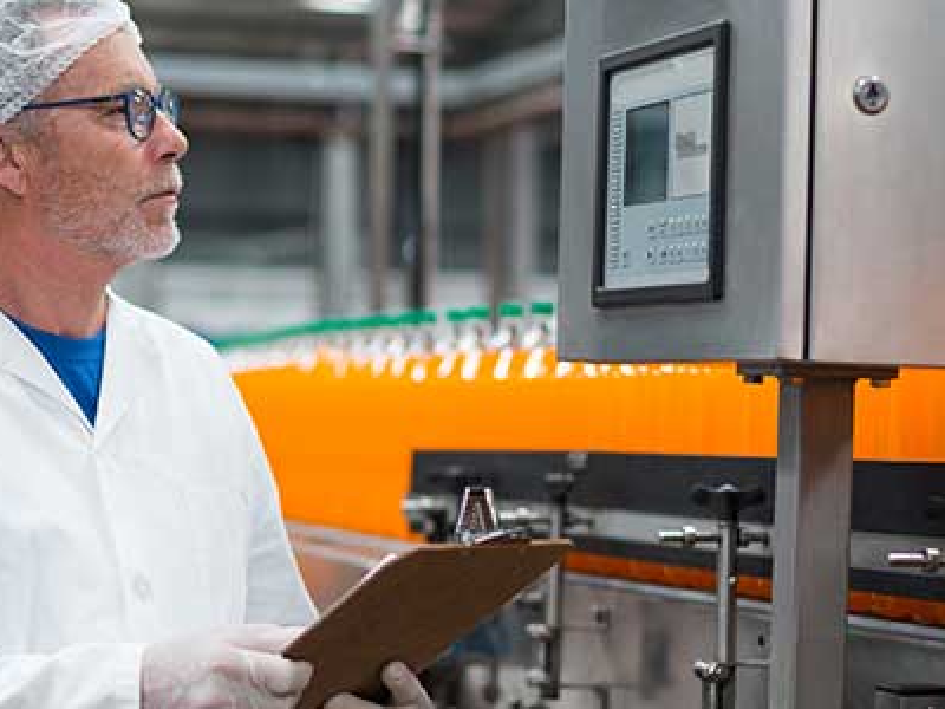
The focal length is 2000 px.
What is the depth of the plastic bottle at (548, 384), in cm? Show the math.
Edge pixels: (550, 302), (554, 449)
Actual size ≈ 19.6 cm
Apparent size = sqrt((554 - 550)^2 + (449 - 302)^2) = 147 px
Distance = focal length * actual size / apparent size = 2000 * 19.6 / 147 = 266.7 cm
